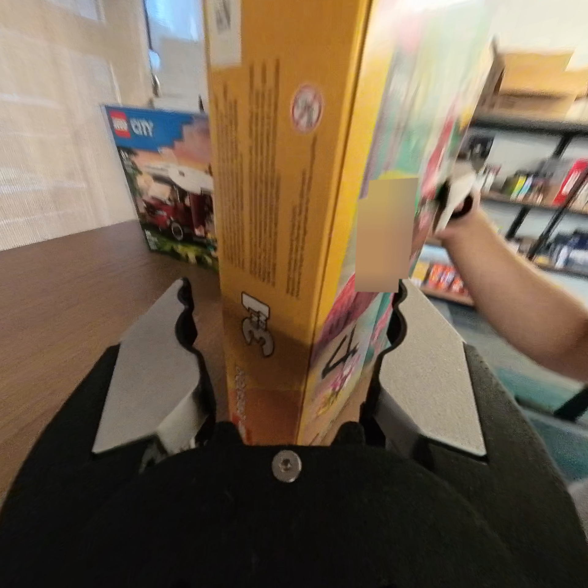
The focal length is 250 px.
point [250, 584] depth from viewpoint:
3.7cm
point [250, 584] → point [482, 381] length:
7.2cm
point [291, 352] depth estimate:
11.2cm
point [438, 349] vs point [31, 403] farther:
point [31, 403]
